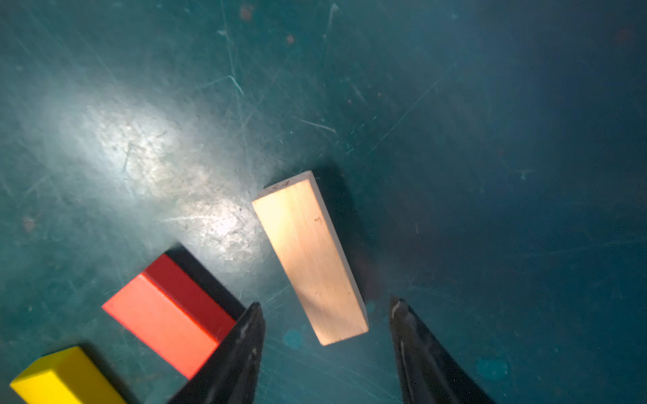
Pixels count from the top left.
Question: robot gripper, reach the yellow block at (61, 379): which vertical image direction? Return JSON.
Answer: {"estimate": "down"}

Question: In reach or out of reach: with a 5 cm straight-line reach from the fingertips, is the red block at (160, 306) within reach? Return JSON.
Answer: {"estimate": false}

Question: With the yellow block at (61, 379) held still, would the gripper need to move right to line up with it? Return JSON.
Answer: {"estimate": false}

